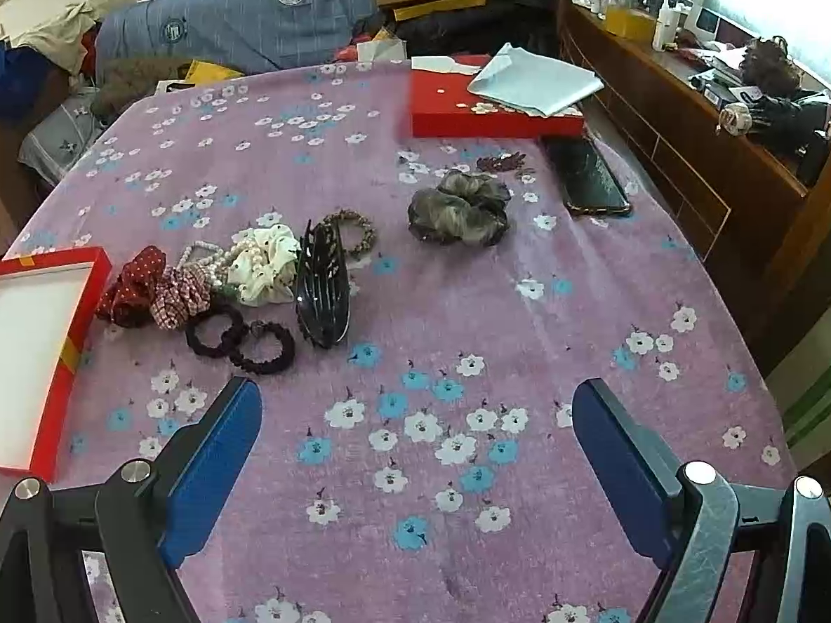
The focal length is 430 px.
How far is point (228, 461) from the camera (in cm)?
8.5
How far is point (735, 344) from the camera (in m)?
0.309
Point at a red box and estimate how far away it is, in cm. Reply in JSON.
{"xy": [442, 106], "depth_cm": 54.5}
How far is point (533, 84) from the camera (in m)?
0.583
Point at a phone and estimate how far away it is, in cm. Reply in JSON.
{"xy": [590, 188], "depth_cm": 46.4}
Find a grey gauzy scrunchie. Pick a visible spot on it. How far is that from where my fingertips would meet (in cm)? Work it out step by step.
Where the fingertips would meet: pixel (421, 380), depth: about 12.9 cm
Grey gauzy scrunchie: pixel (465, 210), depth: about 36.1 cm
Forward = object depth - fingertip depth = 36.1 - 12.9 = 23.2 cm
Right of the fingertips: about 3.9 cm
Down from the fingertips: about -8.0 cm
Straight-line distance = sqrt(forward^2 + right^2 + down^2) = sqrt(23.2^2 + 3.9^2 + (-8.0)^2) = 24.8 cm
